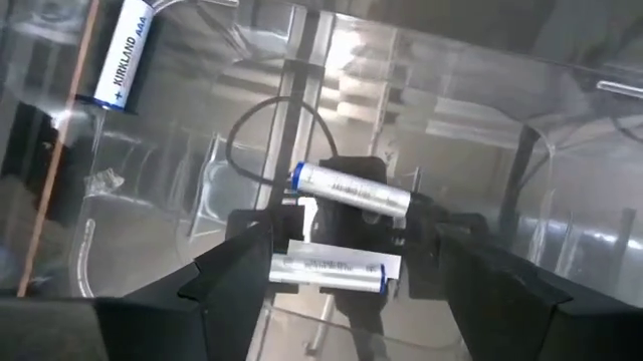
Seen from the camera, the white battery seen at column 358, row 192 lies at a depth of 119 millimetres.
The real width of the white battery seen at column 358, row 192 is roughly 10 millimetres.
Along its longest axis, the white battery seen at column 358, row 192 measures 44 millimetres.
